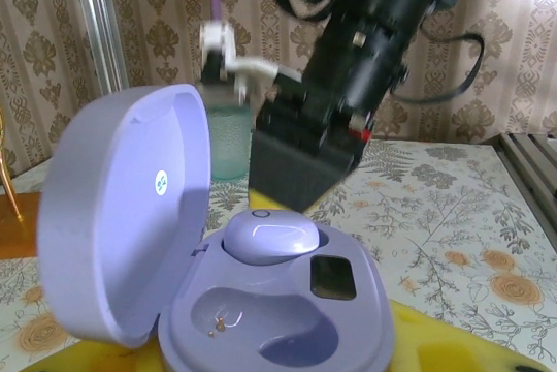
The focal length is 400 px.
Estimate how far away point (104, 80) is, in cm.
79.4
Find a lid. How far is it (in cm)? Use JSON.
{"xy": [123, 213], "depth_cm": 7.1}
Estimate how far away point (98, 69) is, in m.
0.784
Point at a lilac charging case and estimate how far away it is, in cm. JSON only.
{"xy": [267, 311], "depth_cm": 7.1}
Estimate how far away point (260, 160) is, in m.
0.235
